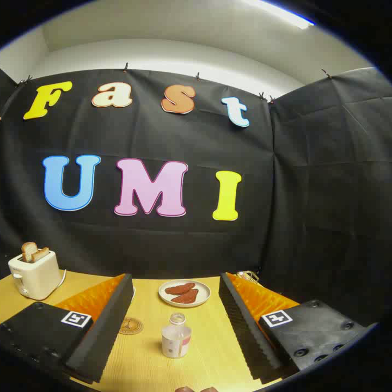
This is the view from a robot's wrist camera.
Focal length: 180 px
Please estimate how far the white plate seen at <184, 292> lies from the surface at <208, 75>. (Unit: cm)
I'd say 148.8 cm.
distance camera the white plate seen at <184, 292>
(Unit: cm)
It's 58.6 cm away.
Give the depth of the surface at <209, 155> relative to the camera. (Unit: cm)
The surface at <209, 155> sits about 94.3 cm away.
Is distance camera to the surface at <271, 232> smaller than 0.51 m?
No.
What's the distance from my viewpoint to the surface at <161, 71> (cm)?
Around 88.7 cm.
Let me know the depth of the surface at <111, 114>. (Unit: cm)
The surface at <111, 114> sits about 78.7 cm away.
